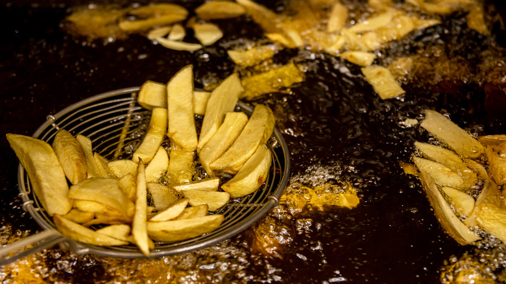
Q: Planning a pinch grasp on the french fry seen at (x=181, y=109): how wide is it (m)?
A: Around 0.022 m
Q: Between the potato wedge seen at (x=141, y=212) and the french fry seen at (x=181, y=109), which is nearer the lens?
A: The potato wedge
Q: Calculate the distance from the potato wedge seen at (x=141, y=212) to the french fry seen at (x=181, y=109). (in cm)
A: Around 12.4 cm
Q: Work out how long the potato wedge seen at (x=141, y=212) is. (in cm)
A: Around 6.6 cm
